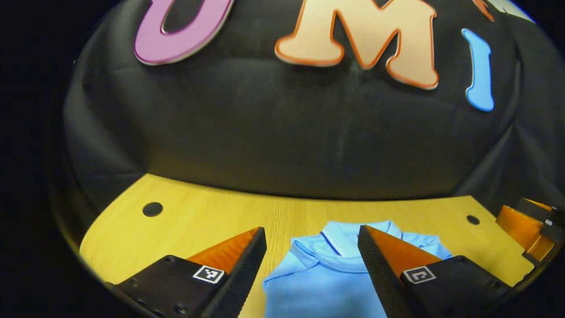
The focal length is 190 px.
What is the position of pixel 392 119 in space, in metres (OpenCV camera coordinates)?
(0.208, -0.086, 0.301)

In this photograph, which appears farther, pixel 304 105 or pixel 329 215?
pixel 329 215

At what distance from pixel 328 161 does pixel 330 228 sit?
15.2cm

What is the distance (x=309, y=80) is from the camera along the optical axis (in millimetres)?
282

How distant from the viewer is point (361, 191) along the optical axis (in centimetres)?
39.9

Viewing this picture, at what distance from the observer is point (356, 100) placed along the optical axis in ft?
0.957

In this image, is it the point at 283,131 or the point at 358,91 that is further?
the point at 283,131

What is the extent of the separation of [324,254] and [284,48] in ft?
1.278

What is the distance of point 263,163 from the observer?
37.6 centimetres

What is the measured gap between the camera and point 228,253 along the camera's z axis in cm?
9.8

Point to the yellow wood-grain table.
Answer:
(200,221)

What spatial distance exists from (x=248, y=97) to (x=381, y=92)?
241 millimetres

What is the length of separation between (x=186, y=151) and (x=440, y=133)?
57.7 cm

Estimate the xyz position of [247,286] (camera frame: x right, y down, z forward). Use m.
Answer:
(-0.026, 0.086, 0.084)

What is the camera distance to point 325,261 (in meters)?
0.247

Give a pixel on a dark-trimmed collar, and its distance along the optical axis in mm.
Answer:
(343,239), 288 mm

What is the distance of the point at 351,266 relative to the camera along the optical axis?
234 mm

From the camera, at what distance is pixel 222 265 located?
0.272ft

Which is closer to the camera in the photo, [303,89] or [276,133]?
[303,89]
